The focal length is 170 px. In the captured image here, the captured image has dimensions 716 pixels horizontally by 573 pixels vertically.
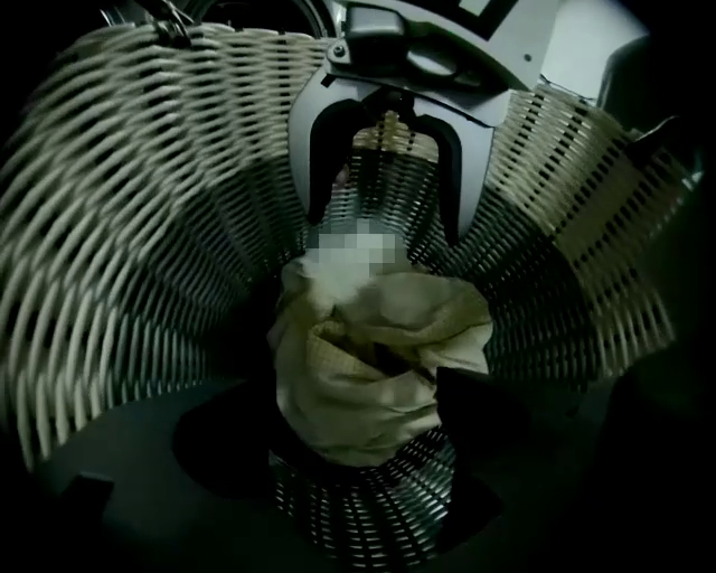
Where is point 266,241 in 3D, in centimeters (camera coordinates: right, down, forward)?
(-12.4, -6.4, 21.0)

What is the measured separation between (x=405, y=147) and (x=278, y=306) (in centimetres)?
29.9

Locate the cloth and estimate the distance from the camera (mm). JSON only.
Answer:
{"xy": [375, 370], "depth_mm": 183}

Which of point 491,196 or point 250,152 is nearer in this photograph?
point 250,152

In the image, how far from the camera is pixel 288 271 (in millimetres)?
258

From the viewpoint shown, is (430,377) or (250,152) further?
(430,377)

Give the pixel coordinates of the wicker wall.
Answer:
(135, 225)

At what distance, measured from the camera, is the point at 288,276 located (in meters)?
0.26

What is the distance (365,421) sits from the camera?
171 millimetres

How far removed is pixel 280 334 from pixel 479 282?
0.956ft

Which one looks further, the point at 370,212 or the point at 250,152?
the point at 370,212

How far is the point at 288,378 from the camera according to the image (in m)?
0.20

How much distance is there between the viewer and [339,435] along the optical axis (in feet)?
0.56

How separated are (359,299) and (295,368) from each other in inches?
4.86

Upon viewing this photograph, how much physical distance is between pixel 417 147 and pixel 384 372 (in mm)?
294

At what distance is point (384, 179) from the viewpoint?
0.22 m

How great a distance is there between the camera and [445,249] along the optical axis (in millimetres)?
235

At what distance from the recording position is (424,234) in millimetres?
253

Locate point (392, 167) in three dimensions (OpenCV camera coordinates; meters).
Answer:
(0.049, -0.172, 0.207)
